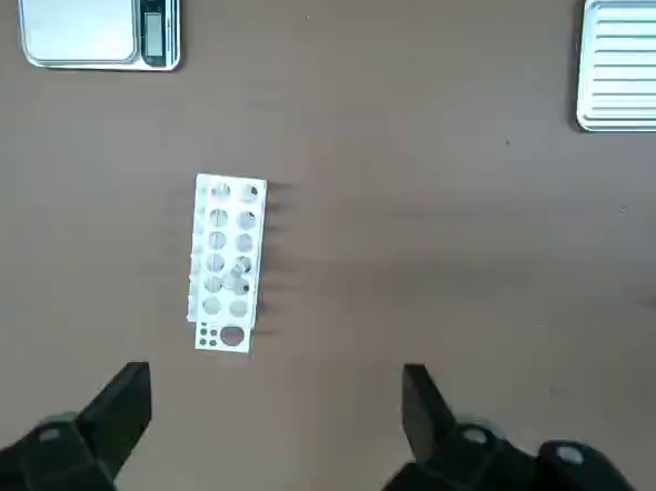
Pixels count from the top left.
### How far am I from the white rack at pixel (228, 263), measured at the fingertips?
39.1 cm.

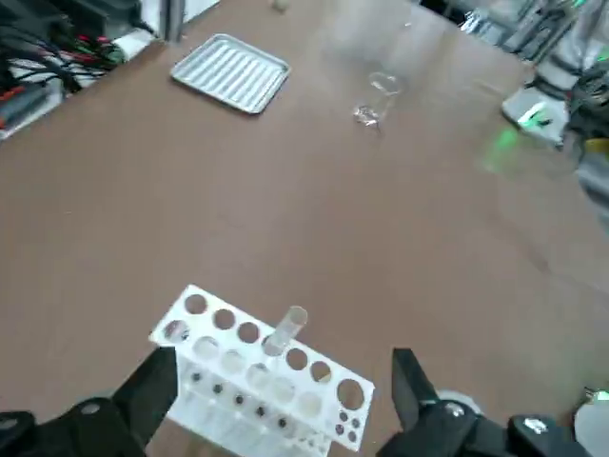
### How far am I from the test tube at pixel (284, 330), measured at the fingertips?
18.8 cm.

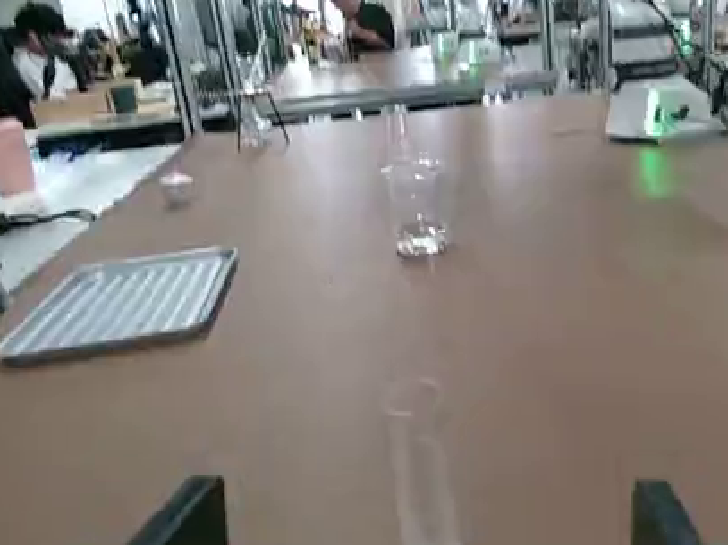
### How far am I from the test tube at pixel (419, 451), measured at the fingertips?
3.4 cm.

